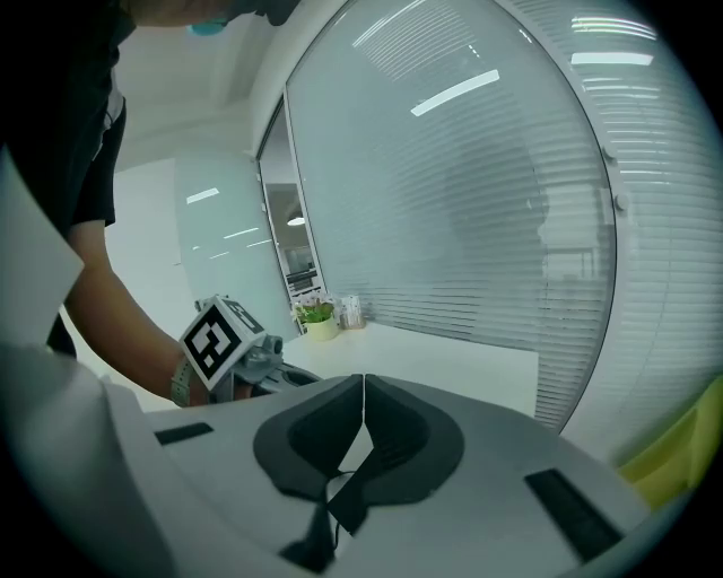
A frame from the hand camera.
What is the distance between the camera and the surface at <224, 198>? [centimeters]
Answer: 127.1
Is the surface at <430, 331> located more distant from the camera compared to the surface at <286, 286>?
Answer: no
Which is the closer of the two, the surface at <446, 315> or the surface at <257, 186>?
Answer: surface at <446, 315>
What's the z-distance of the surface at <363, 163> from the camera? [centimeters]
Answer: 52.0
Please report the distance between the lens and the surface at <390, 163>. [centimeters]
Answer: 45.3
Please estimate how far the surface at <224, 198> lies from the surface at <430, 331>. [centimeters]
Answer: 200.4
How much distance lies between the surface at <390, 163> and the surface at <257, 186>, point to point? [centimeters]
Answer: 165.8
